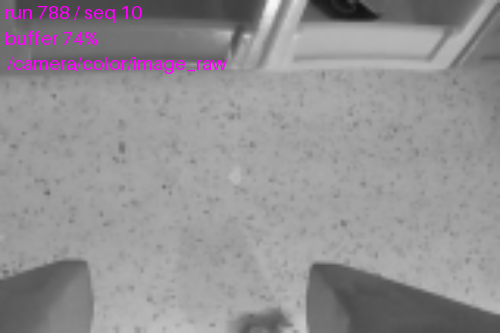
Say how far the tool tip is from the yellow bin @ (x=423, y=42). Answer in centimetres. 22.1
